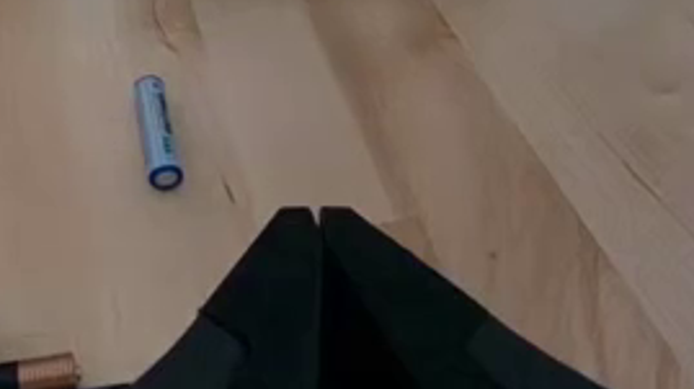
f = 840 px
### Which is farther away in this picture, pixel [27, 204] or pixel [672, 166]?
Pixel [672, 166].

### Which is farther away in this picture, pixel [602, 34] or pixel [47, 240]?
Pixel [602, 34].

### How far into the scene is pixel [78, 189], counting from the camera?
24.0 centimetres.

### Looking at this photo, what's the depth of pixel [419, 217]?
24.7 centimetres.

### Straight-line distance, pixel [27, 204] to pixel [78, 189]?
1.5 centimetres.

### For the log: distance between pixel [47, 240] and pixel [602, 34]?
21.5 centimetres.

### From this vantage point, how far off is pixel [109, 179]?
24.4 centimetres.

